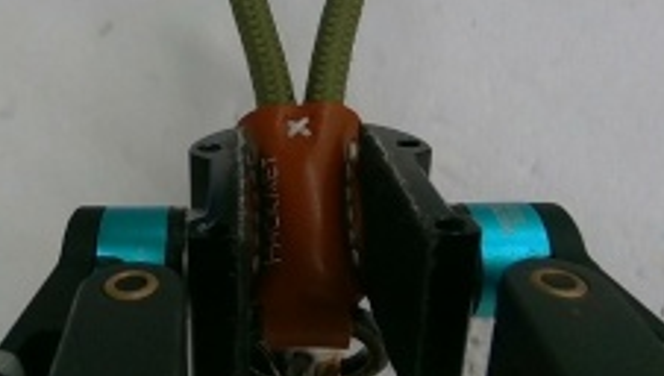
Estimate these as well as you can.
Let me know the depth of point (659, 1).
The camera is 17.7 centimeters from point (659, 1).
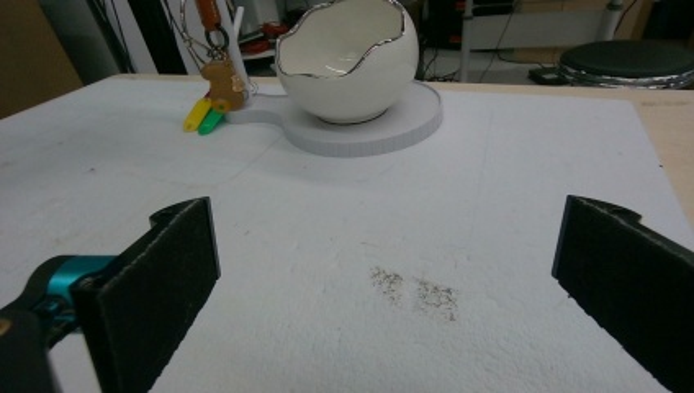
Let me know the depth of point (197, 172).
The camera is 33.2 centimeters from point (197, 172).
